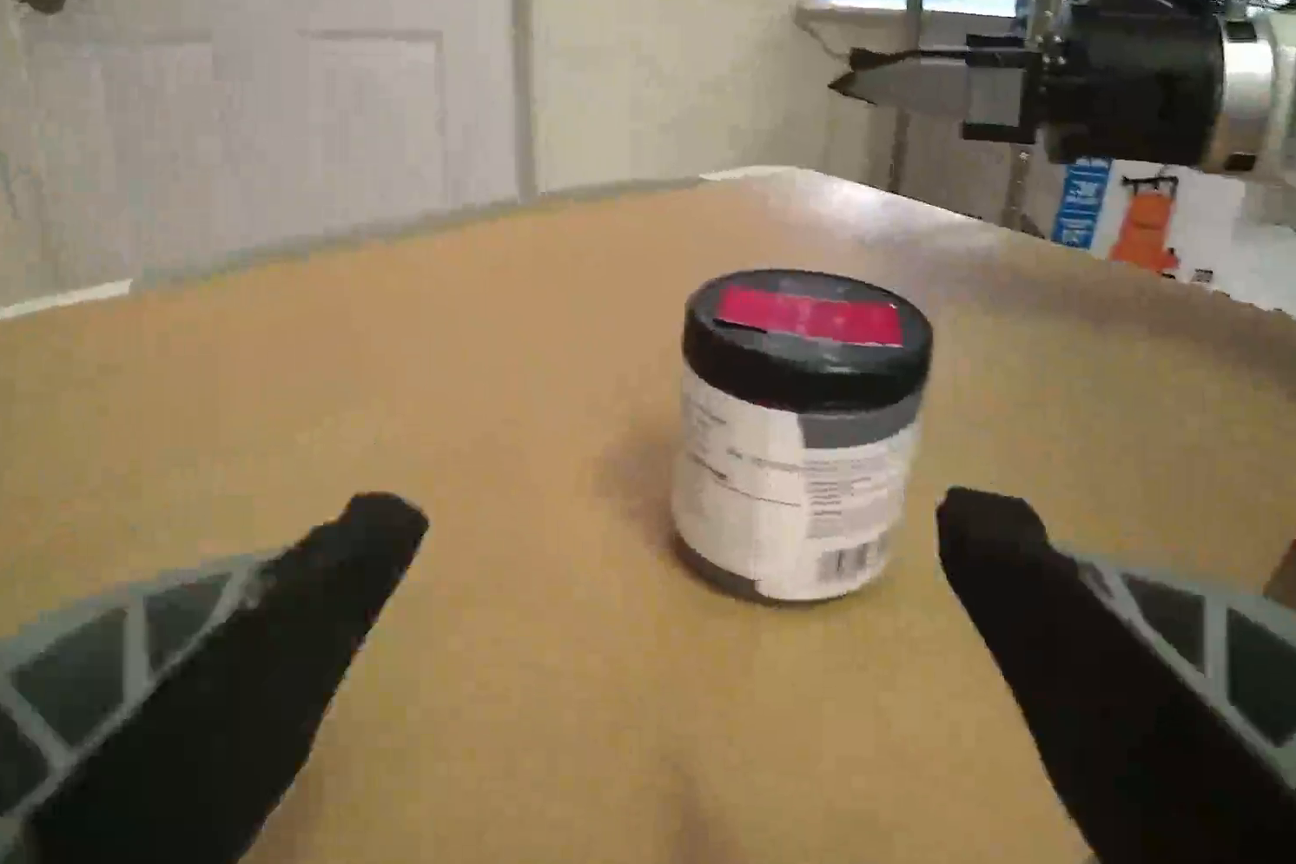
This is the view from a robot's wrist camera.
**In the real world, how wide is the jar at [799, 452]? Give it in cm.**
6.6

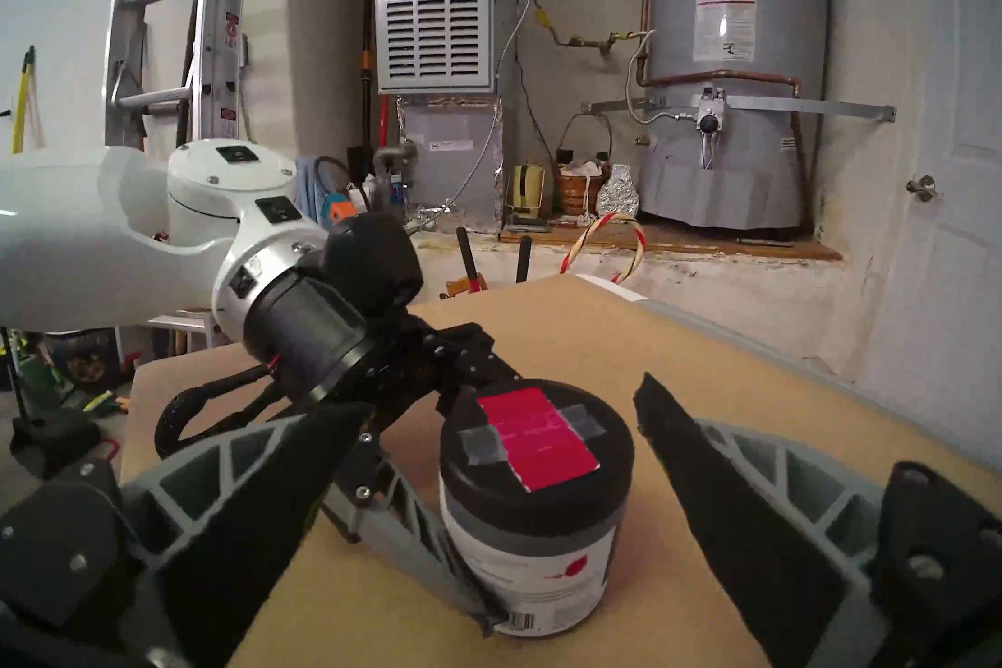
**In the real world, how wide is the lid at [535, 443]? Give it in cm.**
6.7

